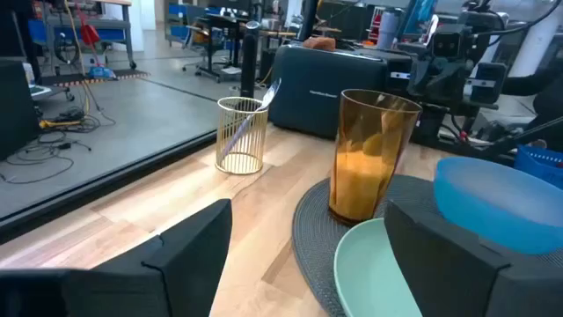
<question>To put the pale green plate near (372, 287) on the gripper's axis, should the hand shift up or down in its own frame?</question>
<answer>Down</answer>
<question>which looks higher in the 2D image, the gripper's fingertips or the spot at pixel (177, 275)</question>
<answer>The gripper's fingertips</answer>
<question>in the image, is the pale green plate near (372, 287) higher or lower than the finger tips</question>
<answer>Lower</answer>
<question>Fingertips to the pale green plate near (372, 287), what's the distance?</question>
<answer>Roughly 20.8cm</answer>
